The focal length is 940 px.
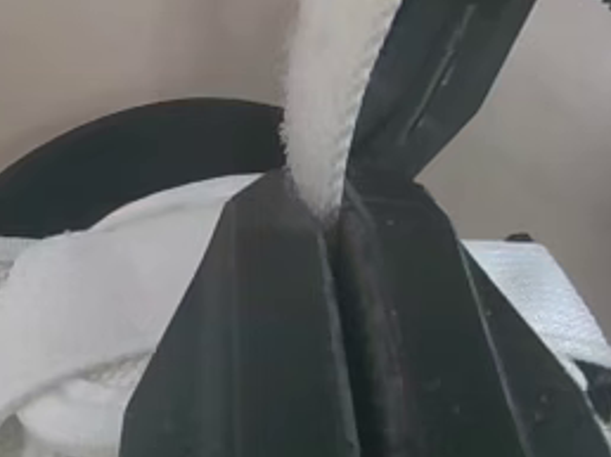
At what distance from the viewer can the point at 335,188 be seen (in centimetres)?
8.4

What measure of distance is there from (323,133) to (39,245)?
0.180ft

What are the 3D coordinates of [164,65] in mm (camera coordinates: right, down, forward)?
(-34, -40, 223)

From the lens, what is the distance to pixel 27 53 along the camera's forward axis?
0.207m

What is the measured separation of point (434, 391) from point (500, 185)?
18.4cm

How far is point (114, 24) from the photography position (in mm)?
225

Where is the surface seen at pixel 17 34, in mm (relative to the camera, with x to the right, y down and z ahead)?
(-67, -45, 210)

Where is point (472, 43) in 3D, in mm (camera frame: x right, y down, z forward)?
(31, -35, 176)

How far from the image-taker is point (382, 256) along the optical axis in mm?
72

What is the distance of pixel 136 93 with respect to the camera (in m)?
0.212

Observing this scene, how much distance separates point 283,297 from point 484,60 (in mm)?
123

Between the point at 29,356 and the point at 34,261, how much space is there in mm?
19

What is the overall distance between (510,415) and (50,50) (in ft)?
0.567

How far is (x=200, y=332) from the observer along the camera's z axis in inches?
2.66

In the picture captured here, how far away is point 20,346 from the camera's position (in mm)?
107

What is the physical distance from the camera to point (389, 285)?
7.0 centimetres

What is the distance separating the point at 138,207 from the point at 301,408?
77mm

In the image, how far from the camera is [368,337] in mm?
68
